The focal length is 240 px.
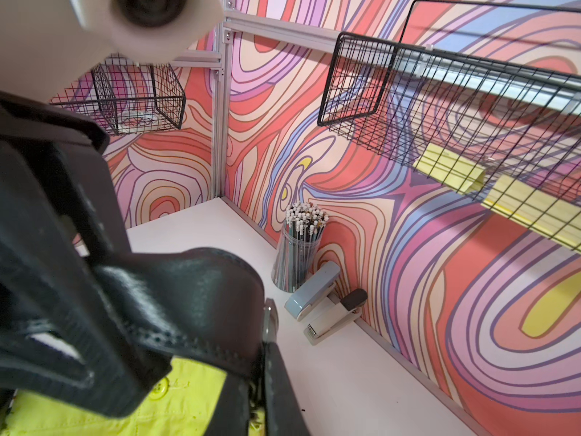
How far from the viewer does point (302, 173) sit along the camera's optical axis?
59.3 centimetres

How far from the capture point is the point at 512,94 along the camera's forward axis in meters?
0.306

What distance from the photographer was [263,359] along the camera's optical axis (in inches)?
3.26

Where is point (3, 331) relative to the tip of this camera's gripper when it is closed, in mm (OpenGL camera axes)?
(-76, 18, 31)

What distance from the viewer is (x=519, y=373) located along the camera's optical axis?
16.83 inches

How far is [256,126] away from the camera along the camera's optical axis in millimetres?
647

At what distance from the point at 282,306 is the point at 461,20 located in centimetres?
52.9

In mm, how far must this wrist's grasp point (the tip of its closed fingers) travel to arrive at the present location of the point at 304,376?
417

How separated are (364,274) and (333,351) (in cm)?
16.3

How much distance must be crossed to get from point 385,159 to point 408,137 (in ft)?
0.166

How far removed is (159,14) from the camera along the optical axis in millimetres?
71

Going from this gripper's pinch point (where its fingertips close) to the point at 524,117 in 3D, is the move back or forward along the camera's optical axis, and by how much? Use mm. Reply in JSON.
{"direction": "forward", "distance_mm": 242}

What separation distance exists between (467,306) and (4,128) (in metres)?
0.569

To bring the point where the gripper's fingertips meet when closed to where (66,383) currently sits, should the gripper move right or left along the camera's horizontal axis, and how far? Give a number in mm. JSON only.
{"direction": "left", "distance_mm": 55}

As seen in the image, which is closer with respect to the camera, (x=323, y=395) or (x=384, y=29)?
(x=384, y=29)

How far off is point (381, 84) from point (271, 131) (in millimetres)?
298

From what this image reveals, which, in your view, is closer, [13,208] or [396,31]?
[13,208]

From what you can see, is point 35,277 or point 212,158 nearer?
point 35,277

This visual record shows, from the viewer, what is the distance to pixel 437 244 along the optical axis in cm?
45.5

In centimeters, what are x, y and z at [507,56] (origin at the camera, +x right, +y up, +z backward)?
(26.6, 18.7, -33.7)

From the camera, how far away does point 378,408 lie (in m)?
0.443

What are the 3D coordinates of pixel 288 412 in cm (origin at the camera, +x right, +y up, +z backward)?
(-0.1, -4.7, -6.4)

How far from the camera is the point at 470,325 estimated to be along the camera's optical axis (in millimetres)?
456

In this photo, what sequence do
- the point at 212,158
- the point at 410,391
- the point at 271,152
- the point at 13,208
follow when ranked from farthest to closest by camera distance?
the point at 212,158
the point at 271,152
the point at 410,391
the point at 13,208

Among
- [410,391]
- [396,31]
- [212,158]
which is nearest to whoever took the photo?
[396,31]

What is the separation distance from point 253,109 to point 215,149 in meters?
0.188

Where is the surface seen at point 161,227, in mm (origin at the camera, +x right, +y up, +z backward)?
(-357, -26, -631)
